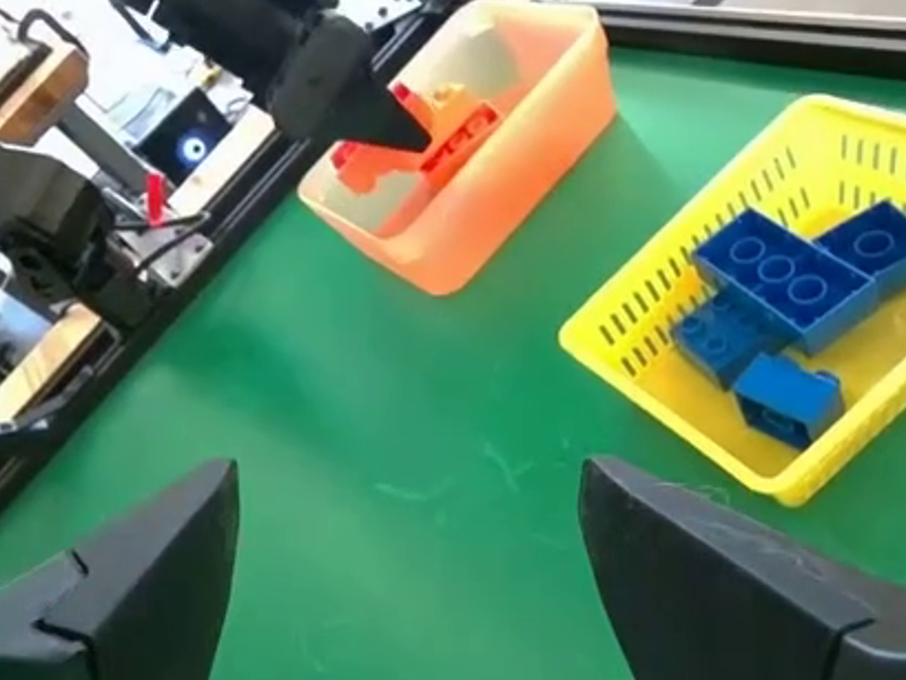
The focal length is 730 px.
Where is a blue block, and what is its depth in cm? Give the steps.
Pixel: (814, 297)
Opposite edges: (719, 233), (854, 325)
Size in pixels = √((854 - 719)² + (325 - 233)²) = 163 px
Physical size ≈ 6.6 cm
Distance = focal length × physical size / size in pixels = 730 × 6.6 / 163 = 29.6 cm
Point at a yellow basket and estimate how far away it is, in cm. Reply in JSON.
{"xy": [842, 156], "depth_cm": 30.9}
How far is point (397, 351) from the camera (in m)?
0.451
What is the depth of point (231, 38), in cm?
34.8
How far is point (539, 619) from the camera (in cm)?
31.5
